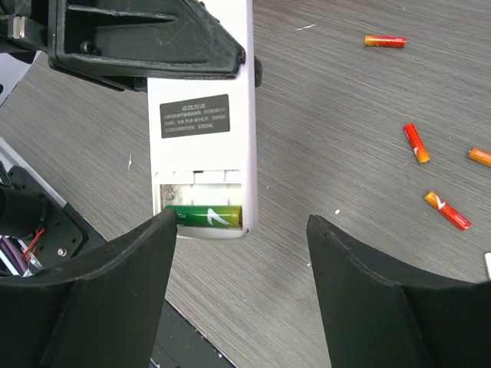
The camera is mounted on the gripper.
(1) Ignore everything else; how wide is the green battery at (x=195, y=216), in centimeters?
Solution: about 1.0 centimeters
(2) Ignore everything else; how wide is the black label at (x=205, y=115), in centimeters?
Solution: about 1.6 centimeters
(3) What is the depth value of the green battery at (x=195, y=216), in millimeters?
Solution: about 144 millimeters
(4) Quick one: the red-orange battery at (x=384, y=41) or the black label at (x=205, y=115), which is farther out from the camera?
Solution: the red-orange battery
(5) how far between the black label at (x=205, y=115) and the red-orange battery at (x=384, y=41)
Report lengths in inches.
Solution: about 11.4 inches
